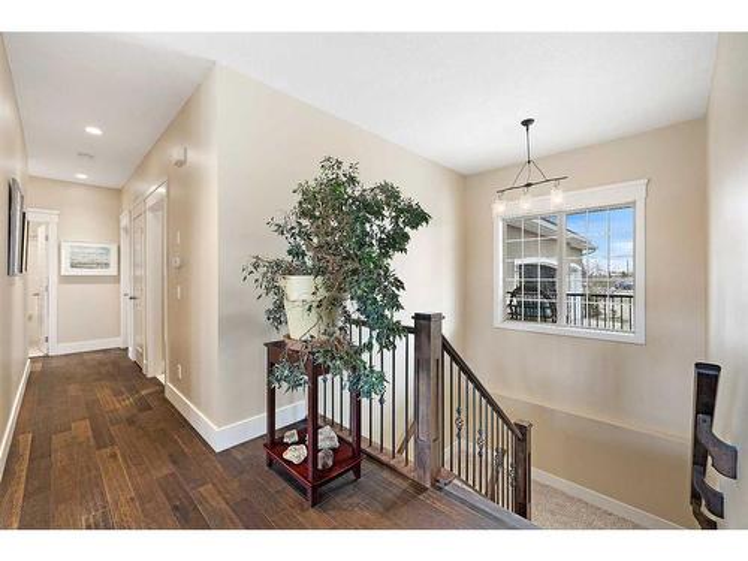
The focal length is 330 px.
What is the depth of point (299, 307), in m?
1.729
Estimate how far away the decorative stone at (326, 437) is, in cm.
199.5
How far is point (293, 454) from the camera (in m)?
1.878
